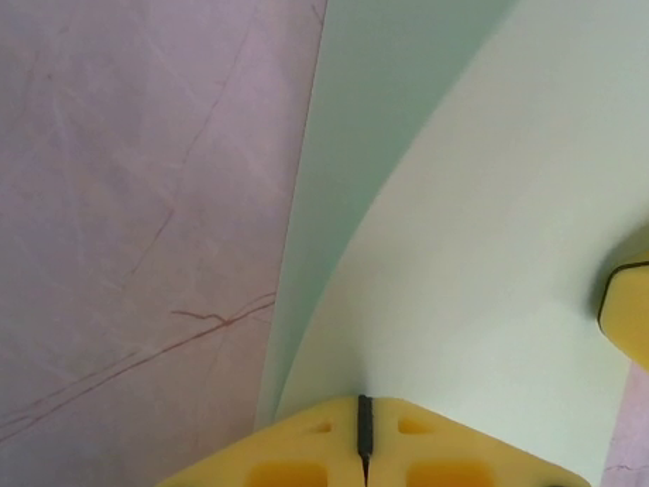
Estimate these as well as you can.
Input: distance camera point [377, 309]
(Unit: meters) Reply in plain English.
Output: In this image, the depth of point [377, 309] is roughly 0.091m.
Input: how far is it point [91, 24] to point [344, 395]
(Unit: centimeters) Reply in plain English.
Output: In the real scene, point [91, 24] and point [344, 395] are separated by 6.5cm, point to point.
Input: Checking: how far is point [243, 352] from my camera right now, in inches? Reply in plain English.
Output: In camera coordinates, point [243, 352] has a depth of 3.2in.
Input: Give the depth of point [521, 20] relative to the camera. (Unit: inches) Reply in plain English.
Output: Along the camera's viewing axis, point [521, 20] is 3.5in out.
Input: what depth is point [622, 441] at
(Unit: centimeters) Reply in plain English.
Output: Seen from the camera, point [622, 441] lies at a depth of 14.0cm.
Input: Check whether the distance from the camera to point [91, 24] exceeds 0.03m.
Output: yes
